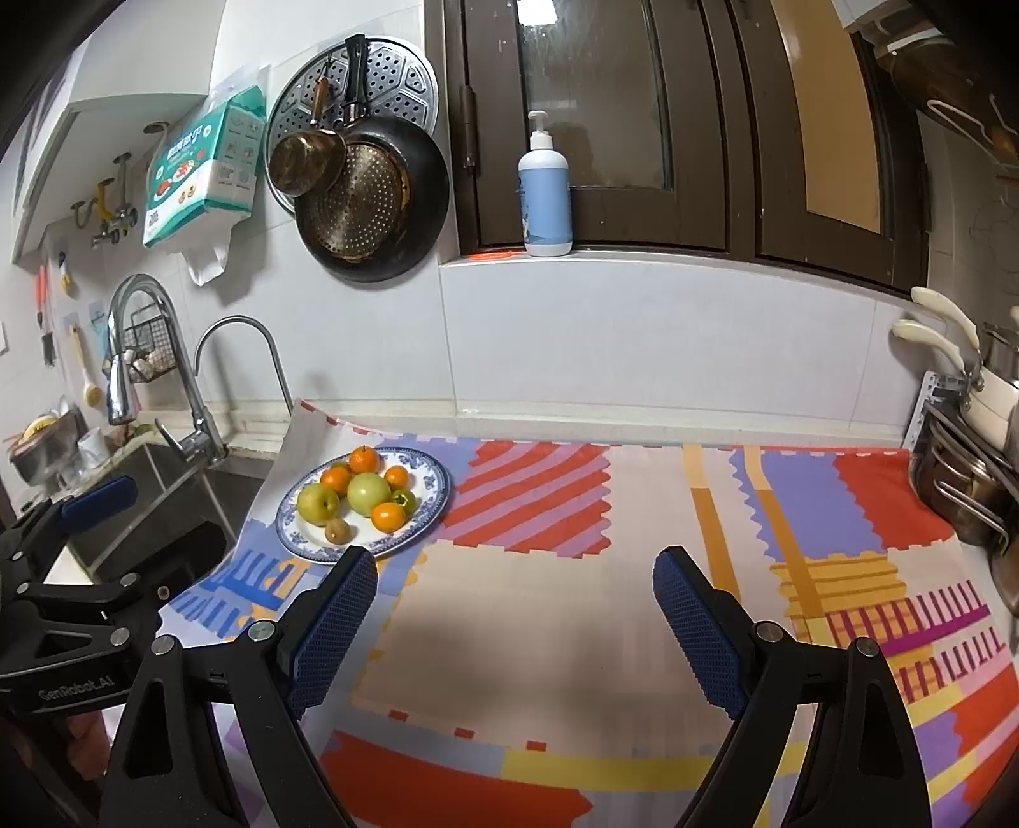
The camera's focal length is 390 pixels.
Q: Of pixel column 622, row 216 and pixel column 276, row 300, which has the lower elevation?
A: Pixel column 276, row 300
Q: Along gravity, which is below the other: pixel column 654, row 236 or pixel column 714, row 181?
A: Pixel column 654, row 236
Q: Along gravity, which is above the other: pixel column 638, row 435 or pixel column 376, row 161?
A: Pixel column 376, row 161
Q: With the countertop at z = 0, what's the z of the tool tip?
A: 183 mm
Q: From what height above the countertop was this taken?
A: 279 mm
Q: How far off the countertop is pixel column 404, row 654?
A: 0 mm
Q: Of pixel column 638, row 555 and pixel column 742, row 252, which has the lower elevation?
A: Pixel column 638, row 555
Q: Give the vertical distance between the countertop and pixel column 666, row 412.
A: 55 mm
